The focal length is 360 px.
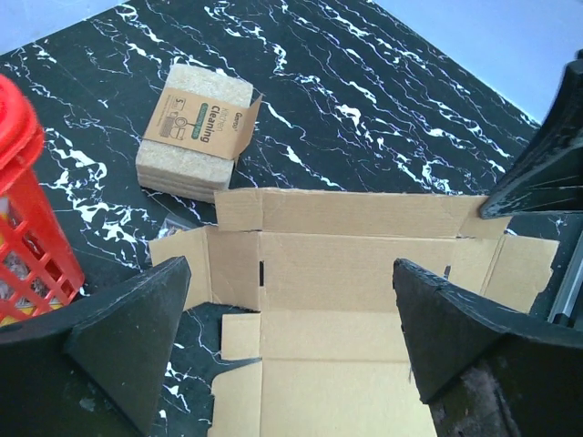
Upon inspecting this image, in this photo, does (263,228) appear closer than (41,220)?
No

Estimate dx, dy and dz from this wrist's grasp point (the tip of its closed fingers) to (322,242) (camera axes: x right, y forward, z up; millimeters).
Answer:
(28, 166, 1)

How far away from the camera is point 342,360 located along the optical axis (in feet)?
1.196

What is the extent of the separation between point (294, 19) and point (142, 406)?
2.034ft

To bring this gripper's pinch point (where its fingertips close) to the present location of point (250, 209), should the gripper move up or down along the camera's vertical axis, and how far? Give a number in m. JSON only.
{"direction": "up", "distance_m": 0.029}

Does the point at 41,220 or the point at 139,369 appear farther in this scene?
the point at 41,220

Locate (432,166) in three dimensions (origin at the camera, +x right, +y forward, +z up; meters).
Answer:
(0.203, 0.516, 0.081)

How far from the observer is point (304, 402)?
0.346 m

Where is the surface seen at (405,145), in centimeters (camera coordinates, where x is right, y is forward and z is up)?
(16.6, 52.2, 11.3)

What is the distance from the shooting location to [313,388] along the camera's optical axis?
352 mm

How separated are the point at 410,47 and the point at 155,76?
43.4 centimetres

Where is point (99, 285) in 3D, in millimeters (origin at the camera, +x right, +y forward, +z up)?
(-193, 352, -64)

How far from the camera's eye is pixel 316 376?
14.03 inches

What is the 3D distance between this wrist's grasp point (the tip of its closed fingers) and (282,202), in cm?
15.0

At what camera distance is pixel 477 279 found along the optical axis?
335 millimetres

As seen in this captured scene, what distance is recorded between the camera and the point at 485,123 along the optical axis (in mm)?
582

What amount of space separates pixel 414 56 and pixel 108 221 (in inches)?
21.69

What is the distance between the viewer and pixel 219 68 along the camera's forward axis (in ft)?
1.653

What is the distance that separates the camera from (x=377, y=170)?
1.609ft

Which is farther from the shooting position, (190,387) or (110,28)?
(110,28)

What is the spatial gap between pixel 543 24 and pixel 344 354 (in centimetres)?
61.2

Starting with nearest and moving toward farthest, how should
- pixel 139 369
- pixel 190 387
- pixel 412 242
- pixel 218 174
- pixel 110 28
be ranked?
pixel 139 369 → pixel 412 242 → pixel 190 387 → pixel 218 174 → pixel 110 28

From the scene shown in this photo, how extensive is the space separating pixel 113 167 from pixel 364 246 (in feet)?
0.979

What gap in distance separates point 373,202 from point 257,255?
115 mm

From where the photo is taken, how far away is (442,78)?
60.5 centimetres

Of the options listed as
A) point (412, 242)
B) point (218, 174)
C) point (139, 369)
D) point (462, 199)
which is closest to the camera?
point (139, 369)

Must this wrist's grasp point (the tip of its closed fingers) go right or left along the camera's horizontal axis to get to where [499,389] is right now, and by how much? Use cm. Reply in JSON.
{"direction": "right", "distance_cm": 4.3}
